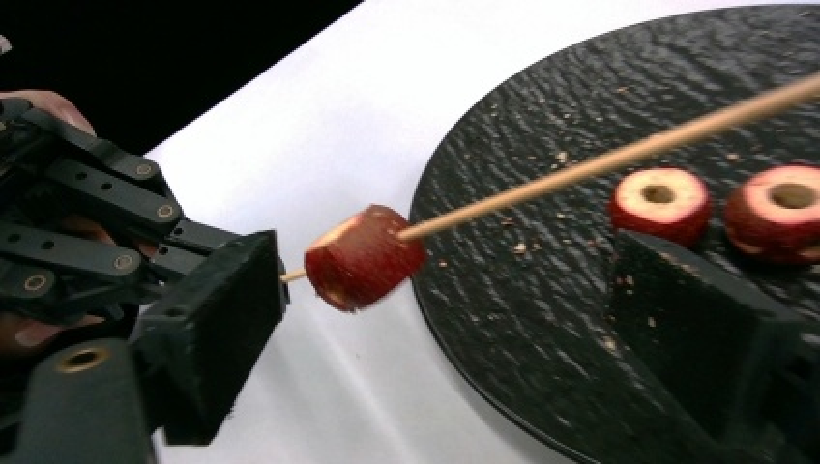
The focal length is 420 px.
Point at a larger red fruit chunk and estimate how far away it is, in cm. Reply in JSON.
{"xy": [360, 261], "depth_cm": 9.6}
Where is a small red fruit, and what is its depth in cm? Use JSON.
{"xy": [658, 200], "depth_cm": 14.6}
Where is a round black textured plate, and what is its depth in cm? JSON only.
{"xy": [511, 283], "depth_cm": 16.1}
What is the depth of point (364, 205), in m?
0.246
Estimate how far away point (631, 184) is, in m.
0.148
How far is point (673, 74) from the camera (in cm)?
19.0
